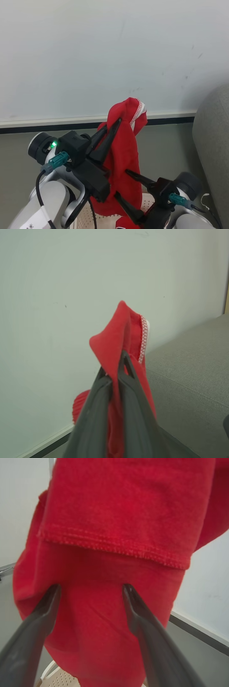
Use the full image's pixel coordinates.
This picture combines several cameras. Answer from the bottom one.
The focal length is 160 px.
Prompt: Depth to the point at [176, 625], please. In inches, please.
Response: About 27.6 inches.

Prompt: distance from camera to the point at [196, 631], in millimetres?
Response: I'd estimate 642 millimetres.

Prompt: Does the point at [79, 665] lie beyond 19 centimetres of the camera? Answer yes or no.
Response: no

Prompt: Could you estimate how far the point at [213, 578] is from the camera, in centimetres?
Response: Somewhere near 55.3 centimetres.

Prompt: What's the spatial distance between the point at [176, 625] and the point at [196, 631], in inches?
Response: It comes to 3.3 inches.

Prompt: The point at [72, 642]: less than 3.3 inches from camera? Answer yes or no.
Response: no

